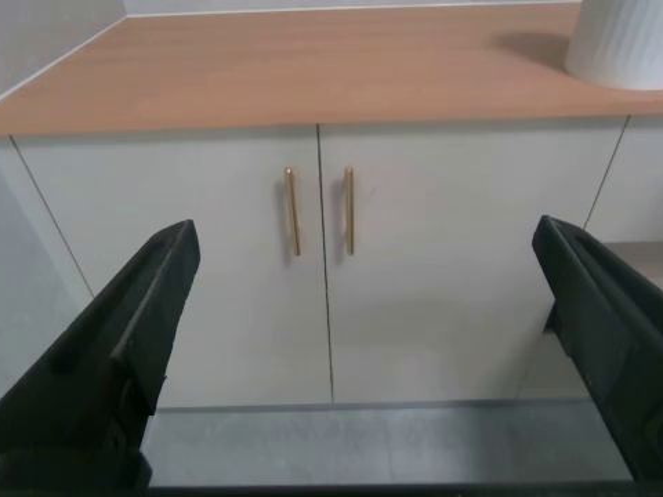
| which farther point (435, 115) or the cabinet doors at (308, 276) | cabinet doors at (308, 276) |
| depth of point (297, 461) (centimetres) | 98.2 |
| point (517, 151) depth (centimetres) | 56.3 |
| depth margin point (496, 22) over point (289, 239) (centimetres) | 17.1 |
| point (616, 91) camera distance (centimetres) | 54.1 |
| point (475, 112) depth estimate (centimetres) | 52.0 |
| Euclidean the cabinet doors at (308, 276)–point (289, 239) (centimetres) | 8.0 |
